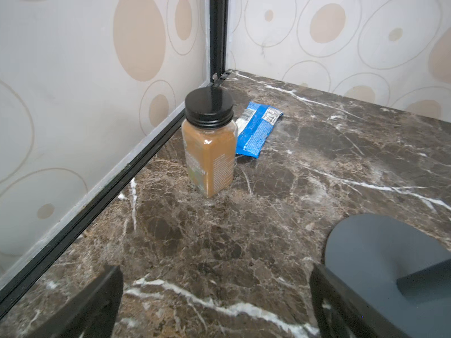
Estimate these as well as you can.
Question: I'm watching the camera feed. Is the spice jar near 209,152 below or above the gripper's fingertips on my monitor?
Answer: above

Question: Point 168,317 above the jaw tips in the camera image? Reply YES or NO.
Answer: NO

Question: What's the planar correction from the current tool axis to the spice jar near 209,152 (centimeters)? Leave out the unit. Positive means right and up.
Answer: [-0.5, 2.3]

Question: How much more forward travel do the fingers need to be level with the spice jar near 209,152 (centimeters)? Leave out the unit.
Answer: 9.6

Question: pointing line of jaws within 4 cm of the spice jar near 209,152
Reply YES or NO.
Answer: YES

